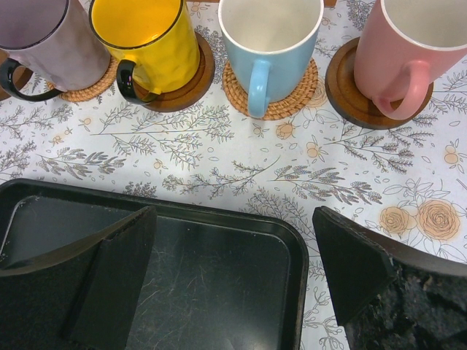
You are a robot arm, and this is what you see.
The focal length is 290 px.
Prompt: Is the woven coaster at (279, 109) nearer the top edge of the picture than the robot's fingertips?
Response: yes

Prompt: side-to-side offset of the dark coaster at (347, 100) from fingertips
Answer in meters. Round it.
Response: right by 0.12

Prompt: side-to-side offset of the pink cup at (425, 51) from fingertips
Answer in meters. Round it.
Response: right by 0.13

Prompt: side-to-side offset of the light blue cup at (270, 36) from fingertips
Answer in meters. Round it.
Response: right by 0.03

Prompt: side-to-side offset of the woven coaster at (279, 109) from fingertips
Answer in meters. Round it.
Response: right by 0.05

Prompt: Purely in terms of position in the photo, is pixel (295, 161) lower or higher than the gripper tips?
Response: higher

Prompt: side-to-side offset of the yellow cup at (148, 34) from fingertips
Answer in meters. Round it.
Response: left by 0.10

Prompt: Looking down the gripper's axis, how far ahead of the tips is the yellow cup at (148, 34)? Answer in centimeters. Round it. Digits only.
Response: 24

